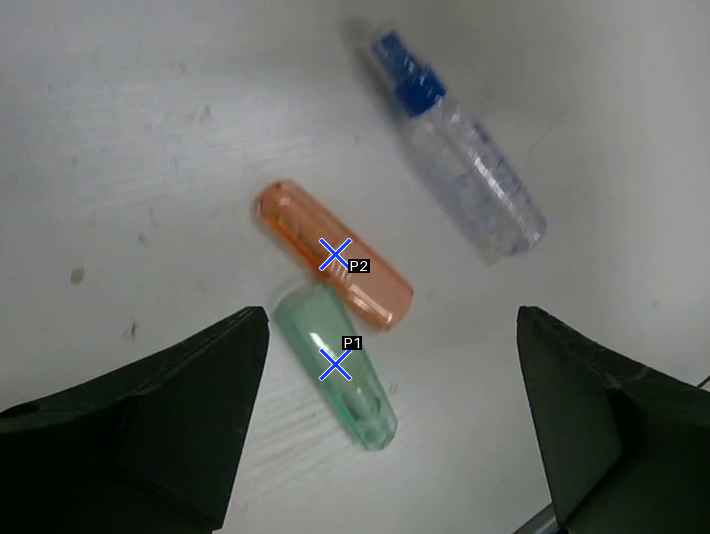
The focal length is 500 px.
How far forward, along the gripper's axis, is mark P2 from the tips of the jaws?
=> approximately 0.058 m
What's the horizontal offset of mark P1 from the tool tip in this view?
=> 0.026 m left
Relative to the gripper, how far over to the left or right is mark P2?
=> 0.026 m left
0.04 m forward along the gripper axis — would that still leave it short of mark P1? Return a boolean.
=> false
